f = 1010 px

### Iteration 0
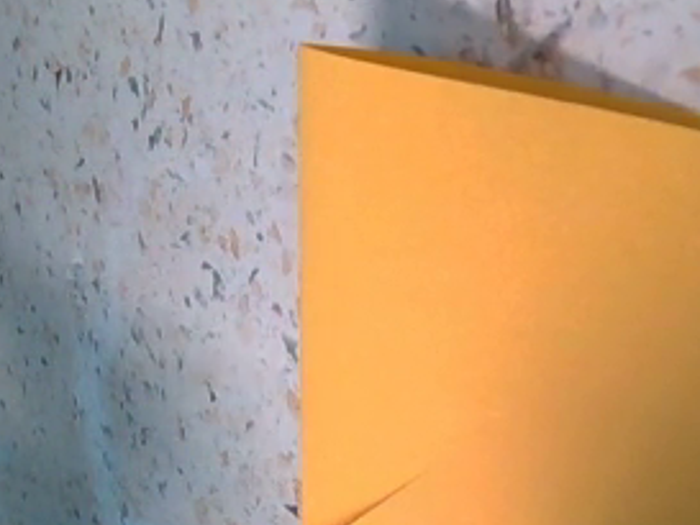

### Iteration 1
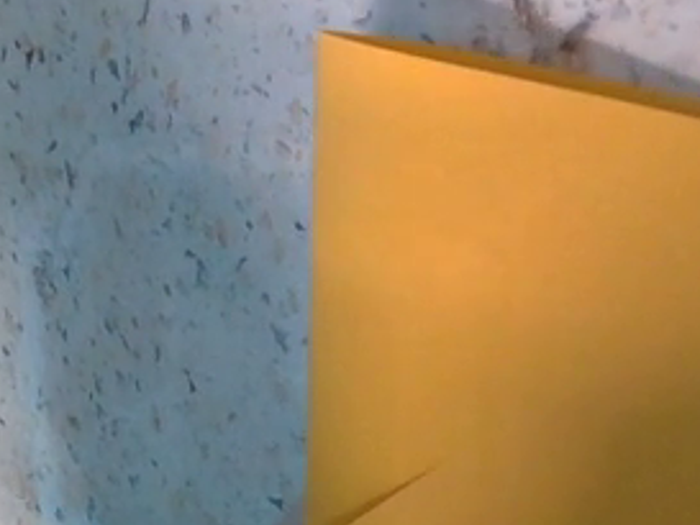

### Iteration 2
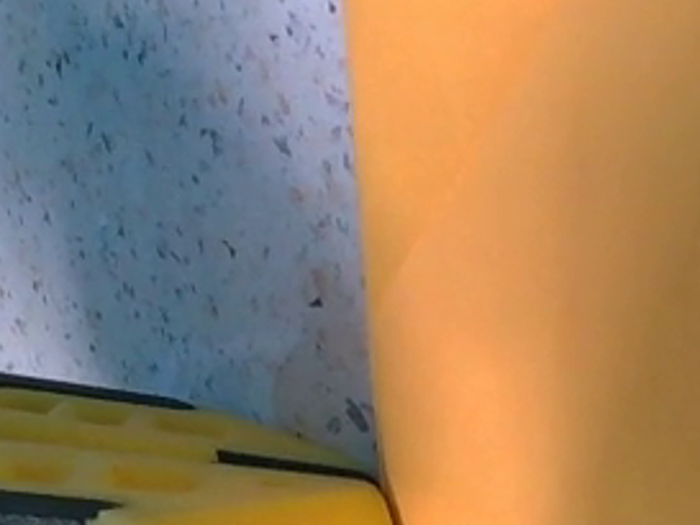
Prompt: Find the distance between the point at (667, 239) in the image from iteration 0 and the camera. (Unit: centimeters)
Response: Around 6.9 cm.


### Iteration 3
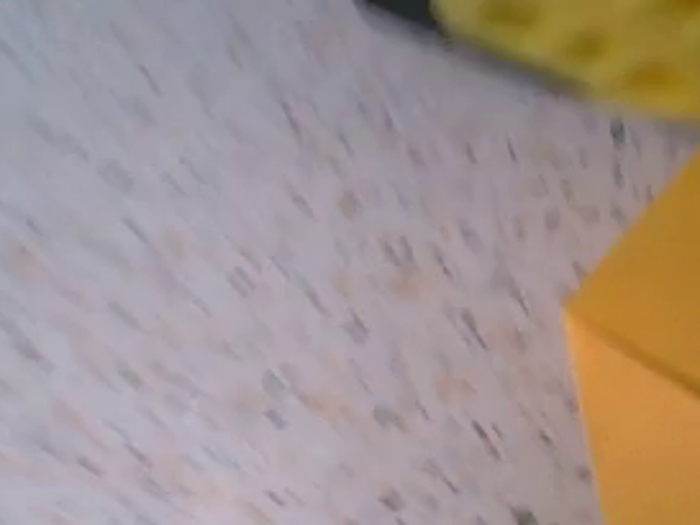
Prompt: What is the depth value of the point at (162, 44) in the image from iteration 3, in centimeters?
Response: Around 21.9 cm.


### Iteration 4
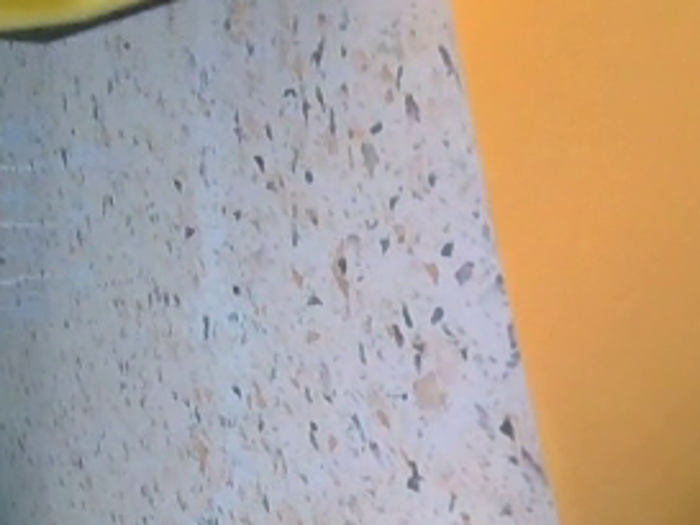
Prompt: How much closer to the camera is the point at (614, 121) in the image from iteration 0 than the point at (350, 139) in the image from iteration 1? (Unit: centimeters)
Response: 2.6 cm.

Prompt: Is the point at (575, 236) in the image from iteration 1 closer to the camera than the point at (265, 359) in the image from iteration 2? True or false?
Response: True.

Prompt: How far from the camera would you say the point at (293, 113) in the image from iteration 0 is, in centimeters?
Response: Around 11.2 cm.

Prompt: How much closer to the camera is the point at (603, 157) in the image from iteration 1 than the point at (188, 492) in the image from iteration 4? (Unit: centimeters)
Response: 10.6 cm.

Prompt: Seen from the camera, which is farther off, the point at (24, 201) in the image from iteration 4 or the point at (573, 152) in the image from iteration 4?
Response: The point at (24, 201) in the image from iteration 4.

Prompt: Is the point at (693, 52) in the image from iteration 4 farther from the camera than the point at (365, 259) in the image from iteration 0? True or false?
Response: False.

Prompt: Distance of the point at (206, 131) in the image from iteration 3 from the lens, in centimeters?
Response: Around 20.8 cm.

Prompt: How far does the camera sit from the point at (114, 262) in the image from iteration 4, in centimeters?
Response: Around 19.8 cm.

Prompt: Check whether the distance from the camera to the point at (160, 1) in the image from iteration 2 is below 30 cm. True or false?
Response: True.

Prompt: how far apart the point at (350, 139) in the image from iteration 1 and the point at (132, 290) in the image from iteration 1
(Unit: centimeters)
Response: Around 5.8 cm.

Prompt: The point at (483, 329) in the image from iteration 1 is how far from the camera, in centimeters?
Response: Around 8.6 cm.

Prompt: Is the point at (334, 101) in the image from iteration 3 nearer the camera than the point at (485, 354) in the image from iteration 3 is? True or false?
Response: False.

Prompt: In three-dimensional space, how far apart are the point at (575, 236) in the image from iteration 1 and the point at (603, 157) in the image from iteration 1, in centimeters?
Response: Around 0.7 cm.

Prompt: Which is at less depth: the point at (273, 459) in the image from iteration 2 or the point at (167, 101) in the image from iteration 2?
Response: The point at (273, 459) in the image from iteration 2.

